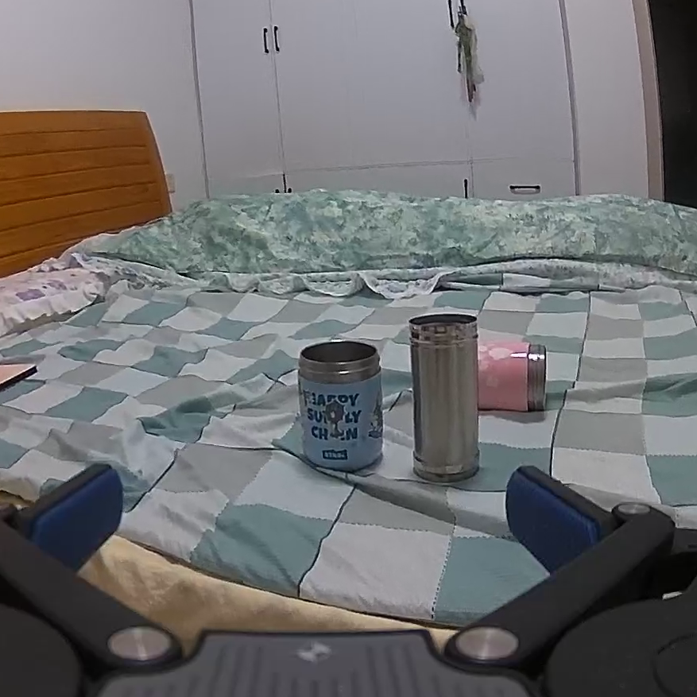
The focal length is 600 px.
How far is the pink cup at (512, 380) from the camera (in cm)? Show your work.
Actual size ≈ 7.7 cm
Edges: (512, 342), (512, 412)
Apparent size = 412 - 342 = 70 px
Distance from the camera = focal length × actual size / apparent size = 600 × 7.7 / 70 = 66.0 cm
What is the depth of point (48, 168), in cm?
178.0
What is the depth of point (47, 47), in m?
1.818
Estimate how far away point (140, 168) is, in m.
2.217
